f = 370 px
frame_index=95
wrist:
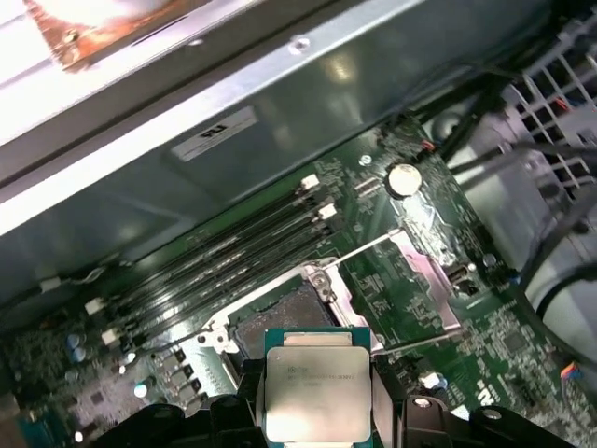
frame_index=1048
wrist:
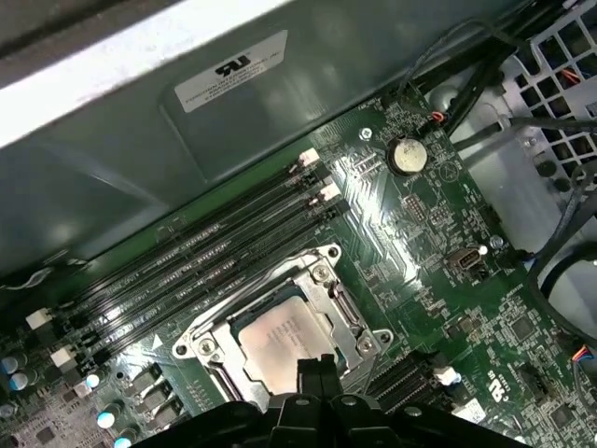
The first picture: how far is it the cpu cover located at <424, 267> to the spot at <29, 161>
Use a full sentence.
The real-world distance between the cpu cover located at <424, 267> and the spot at <29, 161> is approximately 8.2 inches.

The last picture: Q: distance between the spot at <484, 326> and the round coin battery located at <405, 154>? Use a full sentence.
The vector from the spot at <484, 326> to the round coin battery located at <405, 154> has a length of 4.4 inches.

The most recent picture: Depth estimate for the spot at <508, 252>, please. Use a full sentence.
The range from the camera to the spot at <508, 252> is 8.6 inches.

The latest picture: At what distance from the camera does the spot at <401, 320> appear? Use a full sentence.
Seen from the camera, the spot at <401, 320> lies at a depth of 8.2 inches.

